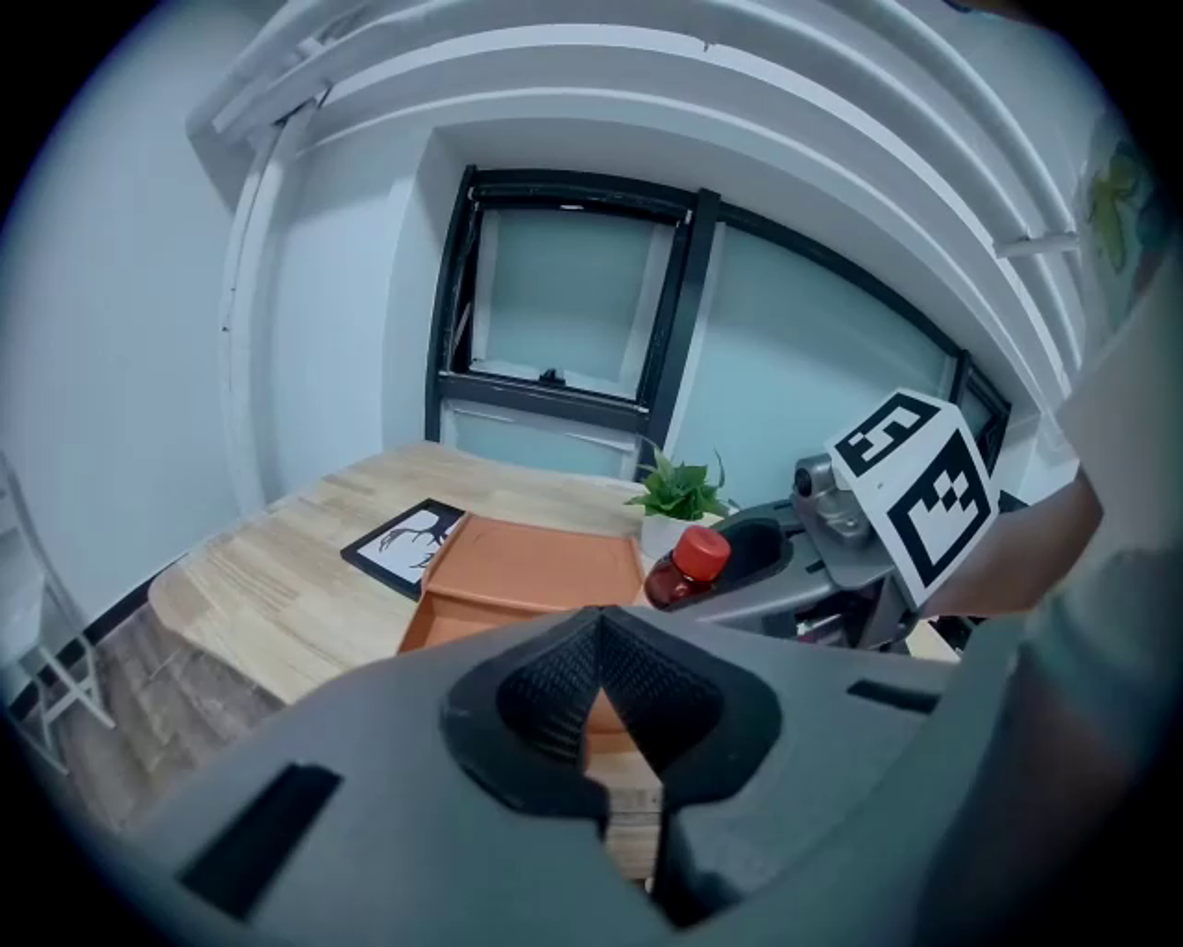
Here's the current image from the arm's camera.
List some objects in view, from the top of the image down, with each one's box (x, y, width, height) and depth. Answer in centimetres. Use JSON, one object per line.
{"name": "green potted plant", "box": [627, 444, 101, 115], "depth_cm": 44.4}
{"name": "black framed picture", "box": [340, 499, 124, 102], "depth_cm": 35.5}
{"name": "orange tray", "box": [399, 514, 244, 237], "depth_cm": 28.8}

